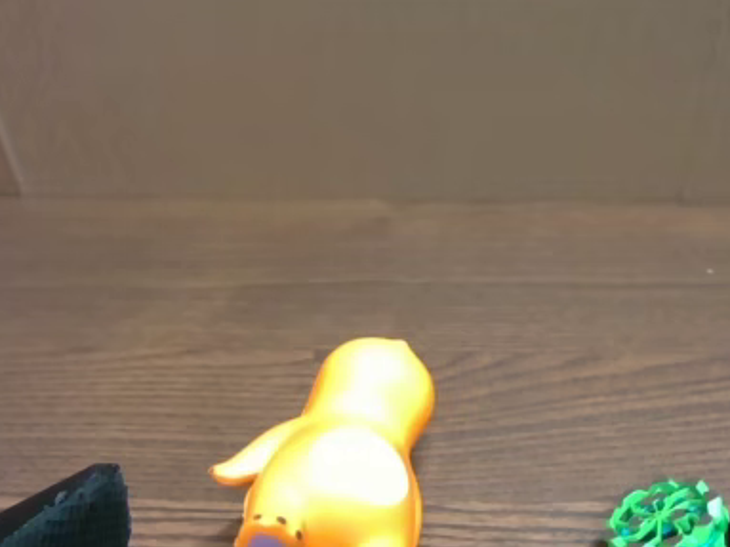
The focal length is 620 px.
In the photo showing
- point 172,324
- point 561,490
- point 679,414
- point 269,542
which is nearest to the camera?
point 269,542

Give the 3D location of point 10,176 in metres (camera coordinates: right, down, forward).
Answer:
(-0.348, -0.096, 0.652)

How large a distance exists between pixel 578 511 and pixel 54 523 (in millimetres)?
256

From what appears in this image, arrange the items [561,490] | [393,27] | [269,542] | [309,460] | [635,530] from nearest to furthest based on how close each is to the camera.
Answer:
[269,542] < [309,460] < [635,530] < [561,490] < [393,27]

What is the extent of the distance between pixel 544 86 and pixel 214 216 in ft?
1.069

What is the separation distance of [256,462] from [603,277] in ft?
1.048

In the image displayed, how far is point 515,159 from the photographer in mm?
577

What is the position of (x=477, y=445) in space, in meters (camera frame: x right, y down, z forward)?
(0.060, 0.091, 0.322)

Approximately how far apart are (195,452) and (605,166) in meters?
0.441

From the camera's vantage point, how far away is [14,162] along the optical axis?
0.644 metres

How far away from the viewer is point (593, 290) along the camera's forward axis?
17.64 inches

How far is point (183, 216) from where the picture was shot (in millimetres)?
603

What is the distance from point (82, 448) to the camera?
0.343m

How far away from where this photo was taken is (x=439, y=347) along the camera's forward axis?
15.71 inches

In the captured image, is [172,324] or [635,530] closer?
[635,530]

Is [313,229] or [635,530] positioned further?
[313,229]

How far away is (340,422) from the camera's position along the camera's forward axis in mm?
246

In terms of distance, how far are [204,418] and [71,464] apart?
0.067 meters

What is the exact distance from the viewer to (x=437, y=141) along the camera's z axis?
578 mm

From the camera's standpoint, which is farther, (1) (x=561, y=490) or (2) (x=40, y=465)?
(2) (x=40, y=465)

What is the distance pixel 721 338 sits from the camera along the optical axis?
38.7 cm

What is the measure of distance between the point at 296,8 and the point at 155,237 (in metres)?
0.231

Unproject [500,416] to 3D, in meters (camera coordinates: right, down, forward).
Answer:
(0.076, 0.080, 0.340)
